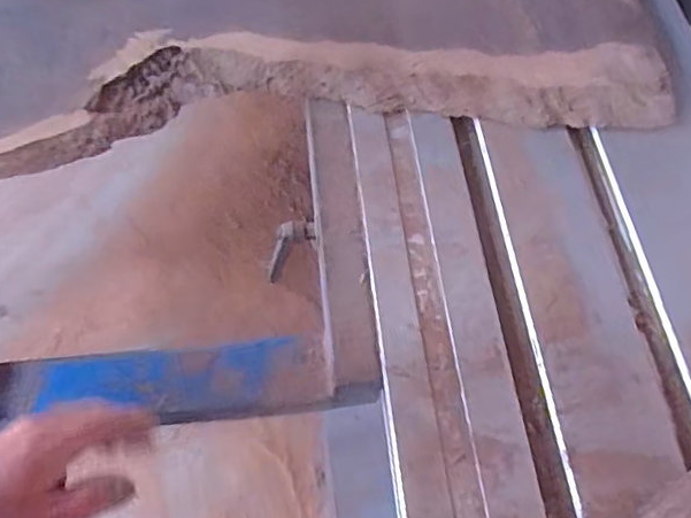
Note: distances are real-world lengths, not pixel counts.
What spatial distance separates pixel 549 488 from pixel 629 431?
7.4 centimetres

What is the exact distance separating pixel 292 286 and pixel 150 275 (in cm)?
33.0

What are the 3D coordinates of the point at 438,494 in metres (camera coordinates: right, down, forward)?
(0.066, 0.167, 0.480)

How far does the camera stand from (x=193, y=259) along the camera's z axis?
148.4 centimetres

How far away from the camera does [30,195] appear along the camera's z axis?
1437 millimetres

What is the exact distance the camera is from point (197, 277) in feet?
4.843

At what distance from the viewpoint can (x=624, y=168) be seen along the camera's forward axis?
1.992 feet

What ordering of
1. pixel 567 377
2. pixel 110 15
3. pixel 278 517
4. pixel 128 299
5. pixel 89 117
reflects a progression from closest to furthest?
pixel 567 377 < pixel 89 117 < pixel 110 15 < pixel 278 517 < pixel 128 299

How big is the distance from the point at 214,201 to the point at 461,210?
3.358 feet

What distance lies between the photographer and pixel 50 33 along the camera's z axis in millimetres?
641

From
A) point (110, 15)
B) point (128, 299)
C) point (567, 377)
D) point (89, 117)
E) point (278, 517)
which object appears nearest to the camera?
point (567, 377)

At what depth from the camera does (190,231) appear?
149.9 centimetres

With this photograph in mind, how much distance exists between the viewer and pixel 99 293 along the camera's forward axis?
143.7cm

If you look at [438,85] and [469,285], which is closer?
[469,285]

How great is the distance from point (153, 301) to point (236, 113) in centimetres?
48.0

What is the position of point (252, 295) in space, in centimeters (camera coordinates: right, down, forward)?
(-21.3, 8.1, 146.5)

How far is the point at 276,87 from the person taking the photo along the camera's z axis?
63.4 cm

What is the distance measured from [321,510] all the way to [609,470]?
0.867 meters

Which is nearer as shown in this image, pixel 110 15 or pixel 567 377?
pixel 567 377

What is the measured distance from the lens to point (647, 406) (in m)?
0.503

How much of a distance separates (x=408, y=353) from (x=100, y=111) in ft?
1.189

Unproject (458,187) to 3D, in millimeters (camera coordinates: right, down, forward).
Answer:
(103, -67, 591)
